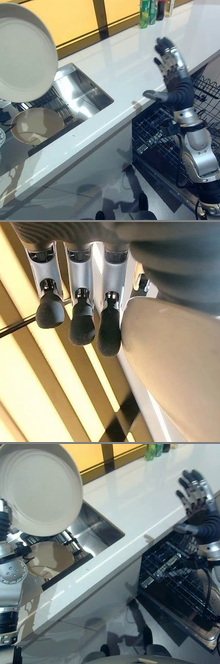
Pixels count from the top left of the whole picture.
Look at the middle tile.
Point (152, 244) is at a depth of 6.9 cm.
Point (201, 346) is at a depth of 7.5 cm.
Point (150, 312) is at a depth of 9.5 cm.
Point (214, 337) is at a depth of 7.1 cm.
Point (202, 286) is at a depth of 7.4 cm.
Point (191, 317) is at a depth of 7.8 cm.
